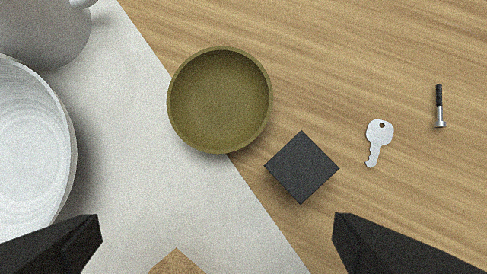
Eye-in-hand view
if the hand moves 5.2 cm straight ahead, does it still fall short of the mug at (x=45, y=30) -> Yes.
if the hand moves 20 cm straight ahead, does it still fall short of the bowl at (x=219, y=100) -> No.
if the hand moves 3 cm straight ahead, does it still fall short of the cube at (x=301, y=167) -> Yes.
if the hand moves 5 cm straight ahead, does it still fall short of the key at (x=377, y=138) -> Yes.
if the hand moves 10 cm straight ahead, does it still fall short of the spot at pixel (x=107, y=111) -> Yes.
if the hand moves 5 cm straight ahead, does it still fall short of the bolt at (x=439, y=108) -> Yes.
